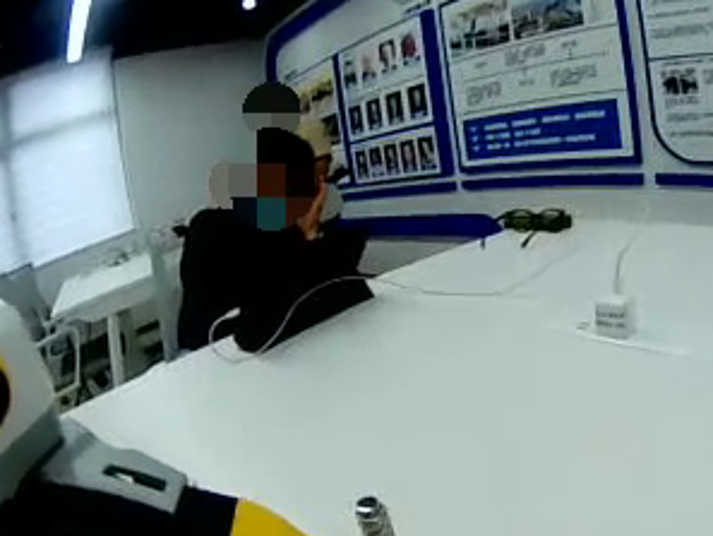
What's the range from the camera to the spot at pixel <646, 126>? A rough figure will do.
1.9 meters

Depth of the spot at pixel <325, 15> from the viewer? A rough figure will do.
3.8 meters

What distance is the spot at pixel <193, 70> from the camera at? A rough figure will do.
4.5 meters

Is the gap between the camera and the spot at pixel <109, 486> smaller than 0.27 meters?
yes

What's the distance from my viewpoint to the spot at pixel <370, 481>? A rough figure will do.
0.3 meters

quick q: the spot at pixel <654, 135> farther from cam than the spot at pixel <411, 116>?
no

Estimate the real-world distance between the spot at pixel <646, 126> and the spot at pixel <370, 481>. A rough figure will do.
2.2 meters

